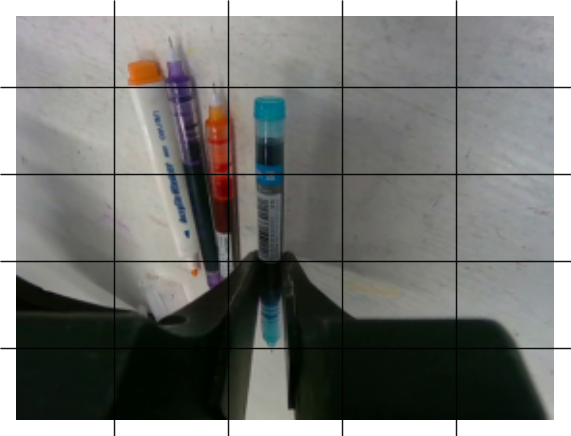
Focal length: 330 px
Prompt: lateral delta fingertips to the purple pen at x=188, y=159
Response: left: 0.034 m

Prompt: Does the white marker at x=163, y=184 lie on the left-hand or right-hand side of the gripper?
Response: left

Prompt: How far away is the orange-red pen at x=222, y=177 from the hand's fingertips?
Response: 0.043 m

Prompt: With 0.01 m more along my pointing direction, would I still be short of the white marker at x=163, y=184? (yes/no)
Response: yes

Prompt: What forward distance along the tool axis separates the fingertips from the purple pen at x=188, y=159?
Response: 0.026 m

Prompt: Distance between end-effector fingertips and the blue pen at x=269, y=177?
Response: 0.046 m

